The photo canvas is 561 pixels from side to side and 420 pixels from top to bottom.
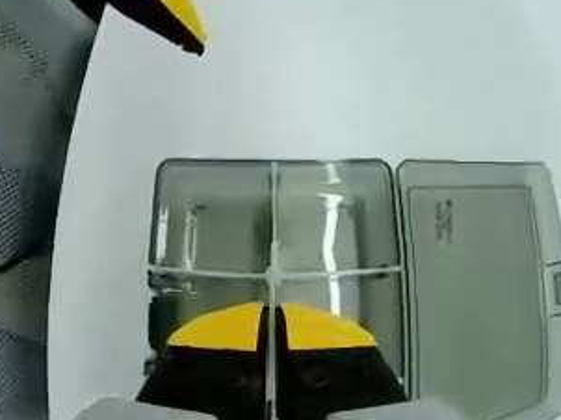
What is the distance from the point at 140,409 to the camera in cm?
6.0

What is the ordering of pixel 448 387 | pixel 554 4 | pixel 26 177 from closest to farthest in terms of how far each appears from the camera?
pixel 448 387 → pixel 26 177 → pixel 554 4

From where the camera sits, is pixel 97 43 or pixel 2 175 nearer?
pixel 2 175

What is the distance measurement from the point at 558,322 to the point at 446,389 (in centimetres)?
8.8

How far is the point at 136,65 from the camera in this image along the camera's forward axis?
25.0 cm

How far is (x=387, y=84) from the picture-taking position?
0.830ft

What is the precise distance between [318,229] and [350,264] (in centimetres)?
2.7

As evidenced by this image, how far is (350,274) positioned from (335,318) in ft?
0.367

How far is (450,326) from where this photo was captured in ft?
0.597

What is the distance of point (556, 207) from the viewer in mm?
209

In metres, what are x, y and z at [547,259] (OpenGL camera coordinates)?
(0.162, -0.038, -0.200)

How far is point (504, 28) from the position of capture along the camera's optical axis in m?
0.275

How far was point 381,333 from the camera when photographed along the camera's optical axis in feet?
0.626

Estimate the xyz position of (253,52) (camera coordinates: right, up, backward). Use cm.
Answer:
(-1.8, 10.8, -25.6)

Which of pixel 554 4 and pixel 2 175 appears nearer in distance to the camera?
pixel 2 175

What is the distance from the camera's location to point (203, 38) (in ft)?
0.380

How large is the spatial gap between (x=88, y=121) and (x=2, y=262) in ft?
0.381

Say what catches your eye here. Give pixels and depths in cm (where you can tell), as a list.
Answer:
- clear plastic box (357, 262)
- white desk (411, 13): 27.2 cm
- thin clear divider (272, 236)
